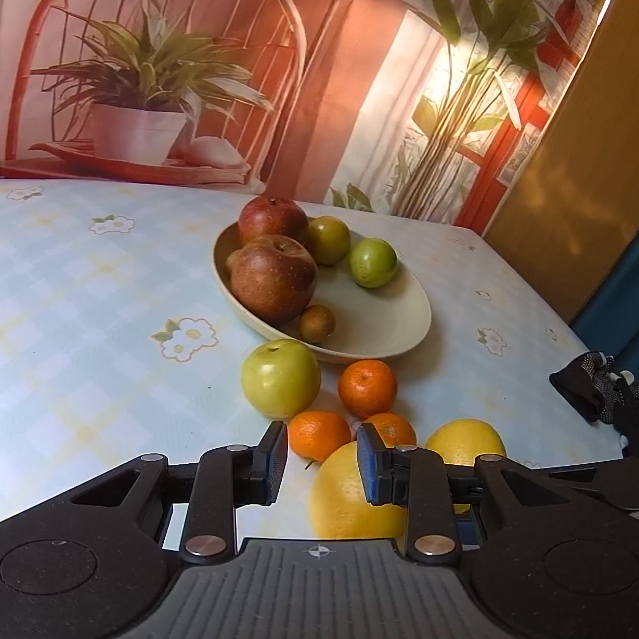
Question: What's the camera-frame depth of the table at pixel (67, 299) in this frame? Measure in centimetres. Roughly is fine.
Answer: about 24 centimetres

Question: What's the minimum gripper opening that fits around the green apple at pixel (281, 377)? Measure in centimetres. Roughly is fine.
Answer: about 5 centimetres

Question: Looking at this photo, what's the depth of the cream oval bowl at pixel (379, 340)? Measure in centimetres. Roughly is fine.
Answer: about 32 centimetres

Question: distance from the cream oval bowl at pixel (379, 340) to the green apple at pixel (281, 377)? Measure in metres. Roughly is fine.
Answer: about 0.13 metres

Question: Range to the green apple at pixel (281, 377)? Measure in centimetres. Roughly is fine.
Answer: about 21 centimetres

